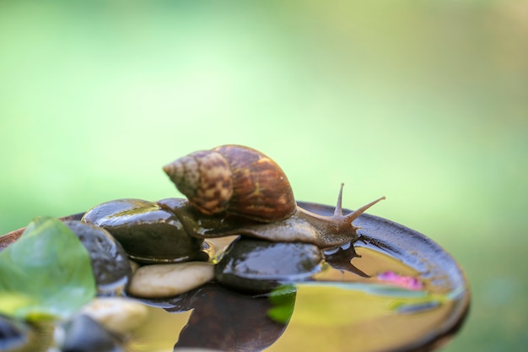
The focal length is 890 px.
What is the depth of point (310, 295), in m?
0.378
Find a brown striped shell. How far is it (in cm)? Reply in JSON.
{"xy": [234, 182], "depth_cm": 41.0}
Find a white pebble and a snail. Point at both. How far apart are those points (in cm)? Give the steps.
White pebble: at (169, 278), depth ~ 38.7 cm
Snail: at (250, 199), depth ~ 41.0 cm
Gap across the image ~ 4.9 cm
Depth gap = 41.0 - 38.7 = 2.3 cm
Total distance = sqrt(gap across the image**2 + depth gap**2) = sqrt(4.9**2 + 2.3**2) = 5.4 cm
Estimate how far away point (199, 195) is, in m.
0.404
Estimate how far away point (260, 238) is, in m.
0.405
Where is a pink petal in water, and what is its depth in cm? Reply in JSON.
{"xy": [401, 280], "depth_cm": 38.7}
